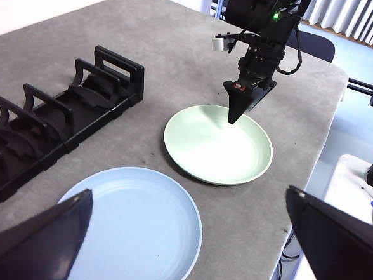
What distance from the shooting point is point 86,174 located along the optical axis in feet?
1.520

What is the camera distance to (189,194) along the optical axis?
43.0 centimetres

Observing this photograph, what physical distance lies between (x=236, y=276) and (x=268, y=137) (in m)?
0.291

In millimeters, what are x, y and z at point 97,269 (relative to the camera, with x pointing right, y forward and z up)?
(-111, 363, -162)

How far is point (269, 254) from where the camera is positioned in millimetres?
409

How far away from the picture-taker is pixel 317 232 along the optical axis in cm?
10.7

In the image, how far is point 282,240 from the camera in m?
0.426

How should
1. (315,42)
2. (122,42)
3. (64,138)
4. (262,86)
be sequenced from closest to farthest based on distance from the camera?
(64,138), (262,86), (122,42), (315,42)

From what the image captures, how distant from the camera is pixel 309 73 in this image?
0.791 m

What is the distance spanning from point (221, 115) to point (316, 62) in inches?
16.68

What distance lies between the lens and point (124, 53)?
73.9 cm

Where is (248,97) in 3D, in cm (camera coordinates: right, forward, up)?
(11.1, 51.0, 7.7)

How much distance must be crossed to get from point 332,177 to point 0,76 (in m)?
0.694

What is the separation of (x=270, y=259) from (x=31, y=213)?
33.9 cm

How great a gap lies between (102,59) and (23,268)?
563 millimetres

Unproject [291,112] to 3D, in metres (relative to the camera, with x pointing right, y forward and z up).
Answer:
(0.238, 0.651, 0.062)

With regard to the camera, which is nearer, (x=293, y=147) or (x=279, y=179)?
(x=279, y=179)

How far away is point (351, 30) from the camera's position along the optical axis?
2928 mm

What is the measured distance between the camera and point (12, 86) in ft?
1.936

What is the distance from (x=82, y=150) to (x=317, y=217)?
1.481 ft

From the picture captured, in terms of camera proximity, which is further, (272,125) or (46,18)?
(46,18)

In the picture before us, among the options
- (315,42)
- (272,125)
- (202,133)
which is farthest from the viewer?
(315,42)

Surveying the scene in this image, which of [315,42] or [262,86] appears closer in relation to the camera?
[262,86]
